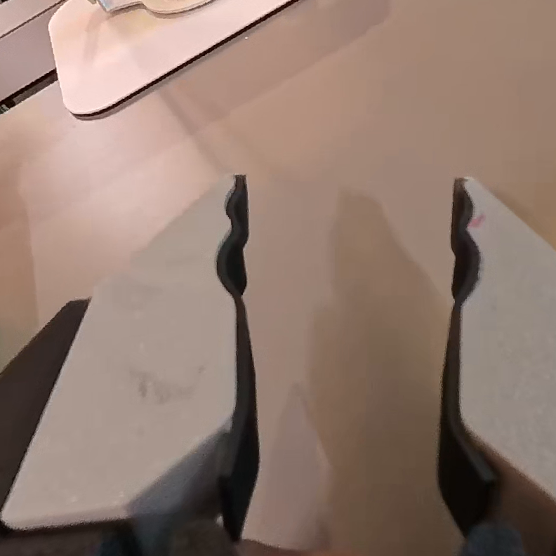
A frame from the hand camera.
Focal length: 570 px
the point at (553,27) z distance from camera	22.8 cm
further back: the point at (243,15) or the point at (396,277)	the point at (243,15)
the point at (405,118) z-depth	23.8 cm
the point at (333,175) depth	23.8 cm
